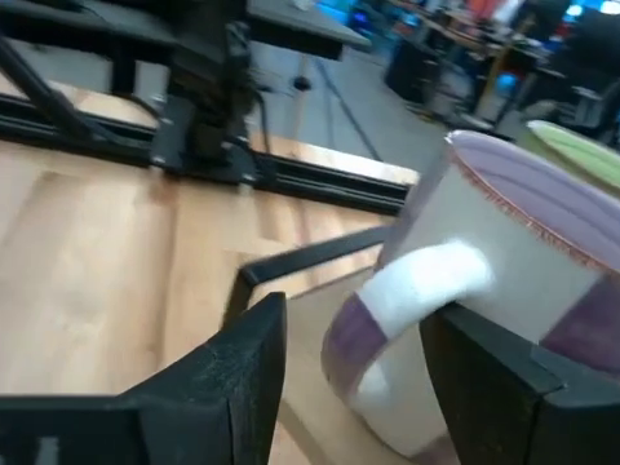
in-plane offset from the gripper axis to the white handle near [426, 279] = 14 mm right, 13 mm up
